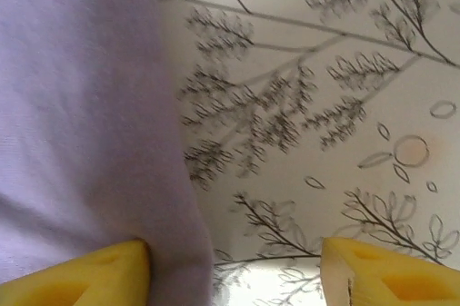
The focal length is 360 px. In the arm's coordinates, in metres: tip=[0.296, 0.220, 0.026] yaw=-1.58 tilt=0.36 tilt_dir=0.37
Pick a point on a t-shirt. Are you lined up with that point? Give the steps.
T-shirt: pixel (39, 85)
Going straight down, the gripper lands at: (241, 234)
Error right in the picture ≈ -0.051 m
Error up in the picture ≈ 0.045 m
Picture right, in the arm's axes = (cos(yaw), sin(yaw)) = (cos(-1.58), sin(-1.58)) = (-0.009, -1.000)
Picture up, in the arm's axes = (-sin(yaw), cos(yaw)) = (1.000, -0.009)
Move = error right × picture right + error up × picture up = -0.051 × (-0.009, -1.000) + 0.045 × (1.000, -0.009) = (0.045, 0.051) m
New position = tip + move = (0.296, 0.220) + (0.045, 0.051) = (0.341, 0.271) m
Distance to move = √(0.045² + 0.051²) = 0.068 m
Lined up (within 0.02 m)? 0.068 ≥ 0.02, so no
